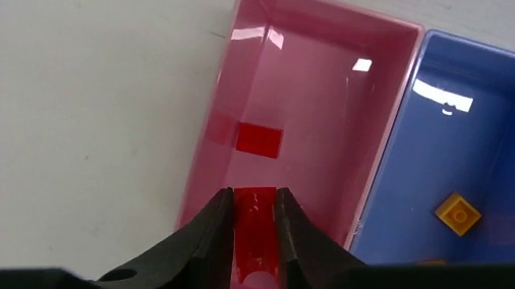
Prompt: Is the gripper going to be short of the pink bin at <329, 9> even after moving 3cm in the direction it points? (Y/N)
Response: Y.

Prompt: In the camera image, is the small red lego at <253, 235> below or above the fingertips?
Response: Below.

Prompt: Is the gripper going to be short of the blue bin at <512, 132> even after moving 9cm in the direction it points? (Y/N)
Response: N.

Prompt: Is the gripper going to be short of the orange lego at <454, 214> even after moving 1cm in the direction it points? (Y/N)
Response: Y.

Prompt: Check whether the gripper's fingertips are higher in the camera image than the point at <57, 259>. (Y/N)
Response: Y.

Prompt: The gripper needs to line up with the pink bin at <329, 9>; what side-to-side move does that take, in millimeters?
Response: 30mm to the right.

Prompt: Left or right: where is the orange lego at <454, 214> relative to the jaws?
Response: Right.

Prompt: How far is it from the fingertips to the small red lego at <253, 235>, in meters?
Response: 0.017m.

